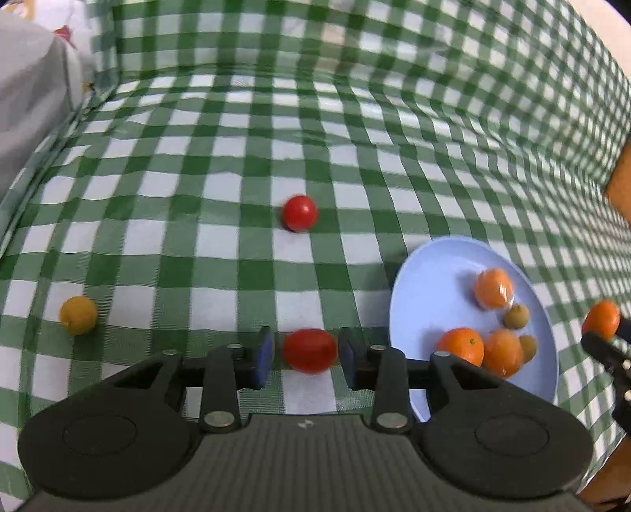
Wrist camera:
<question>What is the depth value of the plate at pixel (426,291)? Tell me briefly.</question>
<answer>Depth: 9in.</answer>
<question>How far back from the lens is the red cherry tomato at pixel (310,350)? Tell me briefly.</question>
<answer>6in.</answer>
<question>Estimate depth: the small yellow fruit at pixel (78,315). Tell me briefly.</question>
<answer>Approximately 6in.</answer>
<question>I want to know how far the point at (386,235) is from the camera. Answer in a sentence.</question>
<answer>That's 10in.</answer>
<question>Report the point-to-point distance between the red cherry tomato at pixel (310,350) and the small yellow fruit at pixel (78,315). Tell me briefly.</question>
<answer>Roughly 6in.</answer>
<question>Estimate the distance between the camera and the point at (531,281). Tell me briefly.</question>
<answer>About 11in from the camera.</answer>
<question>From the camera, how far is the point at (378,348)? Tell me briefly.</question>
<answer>Looks like 4in.</answer>
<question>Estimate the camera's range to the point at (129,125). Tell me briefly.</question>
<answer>Close to 11in.</answer>
